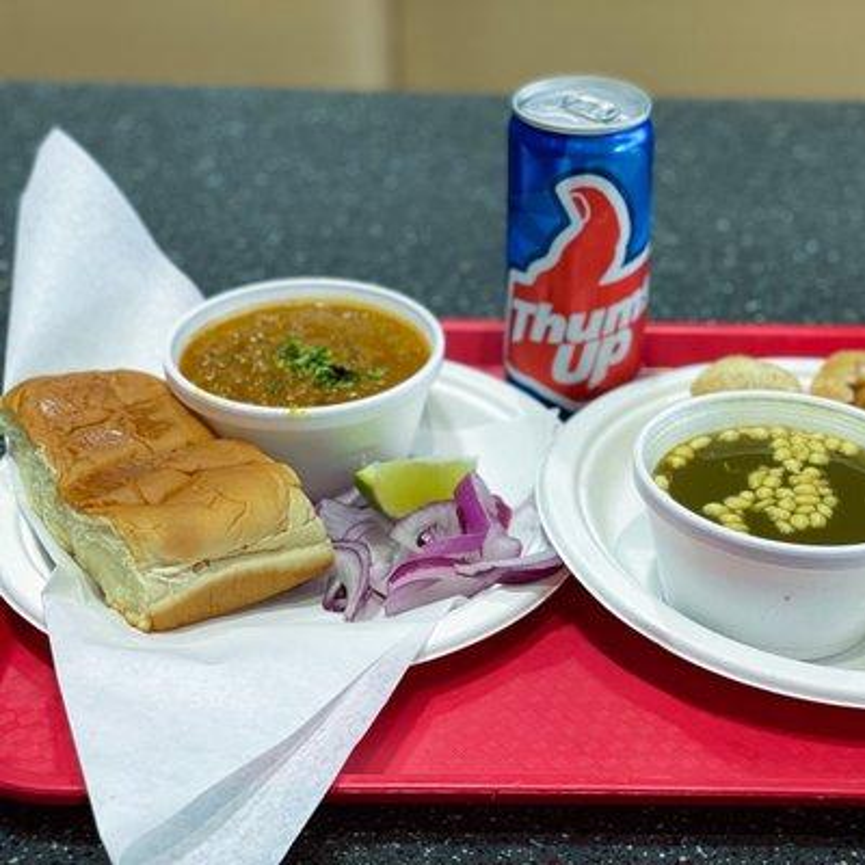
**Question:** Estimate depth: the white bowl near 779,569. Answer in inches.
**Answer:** The white bowl near 779,569 sits about 28.1 inches away.

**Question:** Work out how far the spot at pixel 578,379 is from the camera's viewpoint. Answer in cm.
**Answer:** 85.3 centimeters or so.

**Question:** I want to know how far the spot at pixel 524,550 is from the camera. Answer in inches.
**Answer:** 30.5 inches, roughly.

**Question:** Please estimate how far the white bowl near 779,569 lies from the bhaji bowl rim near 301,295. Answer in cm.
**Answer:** approx 25.0 centimeters

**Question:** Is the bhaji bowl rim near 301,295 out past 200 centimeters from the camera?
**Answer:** no

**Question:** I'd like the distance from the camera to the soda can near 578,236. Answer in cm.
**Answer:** Roughly 81.9 centimeters.

